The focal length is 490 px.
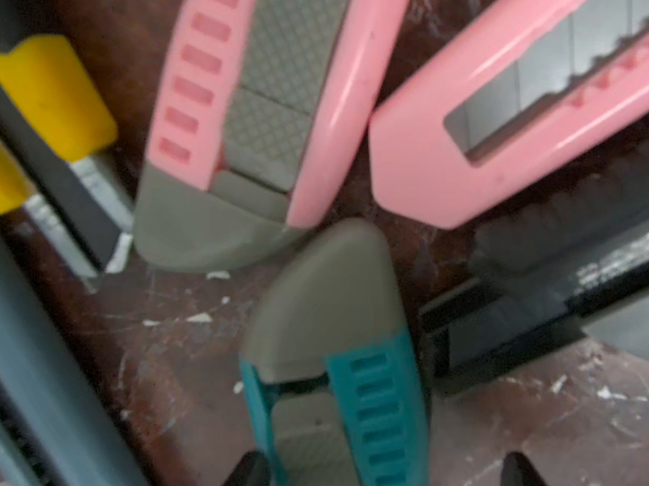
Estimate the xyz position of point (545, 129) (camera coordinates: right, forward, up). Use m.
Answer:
(0.035, 0.072, 0.017)

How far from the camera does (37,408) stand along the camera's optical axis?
11.7 centimetres

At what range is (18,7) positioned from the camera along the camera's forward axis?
0.087 meters

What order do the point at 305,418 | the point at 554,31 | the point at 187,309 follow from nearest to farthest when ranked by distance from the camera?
the point at 554,31
the point at 305,418
the point at 187,309

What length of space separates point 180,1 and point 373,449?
0.275 feet

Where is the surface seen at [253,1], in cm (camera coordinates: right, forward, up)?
(-1.1, 7.6, 3.5)

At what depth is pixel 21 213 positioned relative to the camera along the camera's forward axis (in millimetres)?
116

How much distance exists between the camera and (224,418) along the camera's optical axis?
4.78 inches

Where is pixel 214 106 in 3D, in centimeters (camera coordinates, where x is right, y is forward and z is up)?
(-1.8, 8.3, 2.1)

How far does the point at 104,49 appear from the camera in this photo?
0.321 feet

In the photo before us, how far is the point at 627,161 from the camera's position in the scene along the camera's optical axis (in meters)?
0.072

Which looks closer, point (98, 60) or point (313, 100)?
point (313, 100)

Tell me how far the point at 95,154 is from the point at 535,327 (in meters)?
0.086

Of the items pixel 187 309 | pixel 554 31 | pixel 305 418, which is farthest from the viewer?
pixel 187 309

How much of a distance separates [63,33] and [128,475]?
0.091 meters

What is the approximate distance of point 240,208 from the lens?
3.41 inches

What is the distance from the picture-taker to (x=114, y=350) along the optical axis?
0.401 feet

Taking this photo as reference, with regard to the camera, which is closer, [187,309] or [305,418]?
[305,418]

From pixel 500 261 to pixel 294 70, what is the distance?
44 mm

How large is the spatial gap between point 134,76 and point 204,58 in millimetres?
23

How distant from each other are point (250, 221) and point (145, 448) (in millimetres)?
72

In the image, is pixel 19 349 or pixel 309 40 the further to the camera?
pixel 19 349

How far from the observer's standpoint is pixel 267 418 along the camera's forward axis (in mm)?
95
